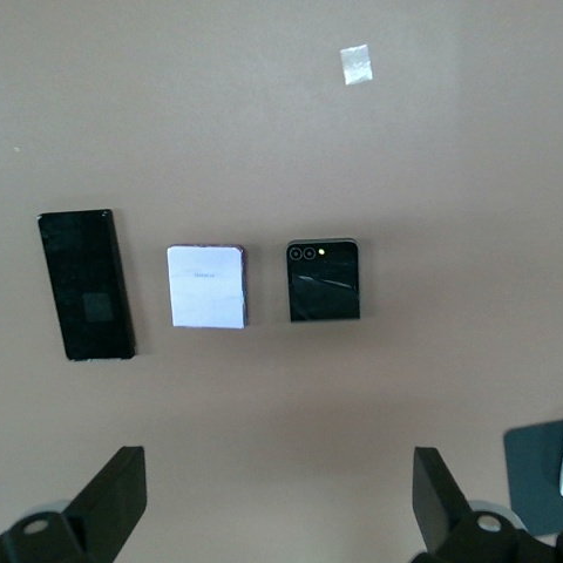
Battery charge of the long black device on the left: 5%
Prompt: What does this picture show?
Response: Two black phone-like devices and a squarish pale one lie in a row on a plain beige surface, with black gripper fingers at the bottom and part of a dark pad at the right edge.

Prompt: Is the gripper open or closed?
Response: Open, with its fingers wide apart.

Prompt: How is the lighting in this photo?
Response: Fairly dim and soft, with faint shadows.

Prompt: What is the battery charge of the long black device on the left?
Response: 5%

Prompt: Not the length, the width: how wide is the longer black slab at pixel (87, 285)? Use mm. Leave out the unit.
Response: 75

